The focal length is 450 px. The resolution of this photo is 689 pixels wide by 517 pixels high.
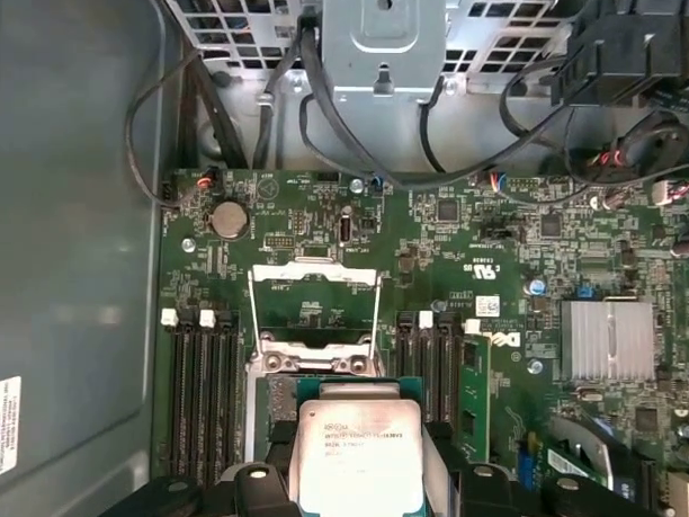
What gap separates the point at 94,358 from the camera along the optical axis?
19.0cm

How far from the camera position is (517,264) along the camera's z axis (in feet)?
0.824

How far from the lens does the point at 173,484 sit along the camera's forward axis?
103 mm

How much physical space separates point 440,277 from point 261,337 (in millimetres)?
105

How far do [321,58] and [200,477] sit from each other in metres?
0.220

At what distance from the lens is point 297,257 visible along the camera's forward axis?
0.821 ft

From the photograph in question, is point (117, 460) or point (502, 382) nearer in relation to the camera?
point (117, 460)

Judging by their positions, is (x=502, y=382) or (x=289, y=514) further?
(x=502, y=382)

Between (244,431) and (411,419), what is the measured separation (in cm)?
12.5

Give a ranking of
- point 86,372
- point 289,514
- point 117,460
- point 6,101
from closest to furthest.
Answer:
point 289,514 < point 6,101 < point 86,372 < point 117,460

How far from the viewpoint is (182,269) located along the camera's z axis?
250 millimetres

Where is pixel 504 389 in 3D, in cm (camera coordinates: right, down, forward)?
(8.8, 7.2, 24.6)

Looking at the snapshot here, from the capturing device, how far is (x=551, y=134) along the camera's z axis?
0.253 meters

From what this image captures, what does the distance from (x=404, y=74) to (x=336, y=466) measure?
147 mm

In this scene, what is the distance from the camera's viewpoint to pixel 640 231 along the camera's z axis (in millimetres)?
253

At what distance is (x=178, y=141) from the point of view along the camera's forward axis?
26.9cm

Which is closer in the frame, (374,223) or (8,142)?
(8,142)

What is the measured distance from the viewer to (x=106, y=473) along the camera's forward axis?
20.1cm

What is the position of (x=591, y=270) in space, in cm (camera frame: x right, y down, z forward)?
(13.8, 0.7, 25.1)

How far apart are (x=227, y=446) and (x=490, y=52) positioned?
0.848 feet

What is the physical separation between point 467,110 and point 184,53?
17.0cm

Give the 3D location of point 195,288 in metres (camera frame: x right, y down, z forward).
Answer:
(-0.084, 0.017, 0.249)

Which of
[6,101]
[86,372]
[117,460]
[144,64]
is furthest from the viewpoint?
[144,64]
